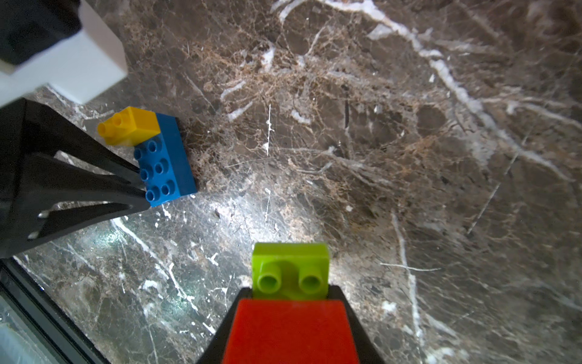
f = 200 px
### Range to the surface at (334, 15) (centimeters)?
13.4 cm

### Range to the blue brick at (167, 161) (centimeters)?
15.9 cm

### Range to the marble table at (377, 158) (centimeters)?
13.5 cm

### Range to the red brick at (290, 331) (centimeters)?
6.1 cm

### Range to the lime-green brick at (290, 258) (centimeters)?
8.2 cm

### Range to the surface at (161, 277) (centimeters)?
19.8 cm

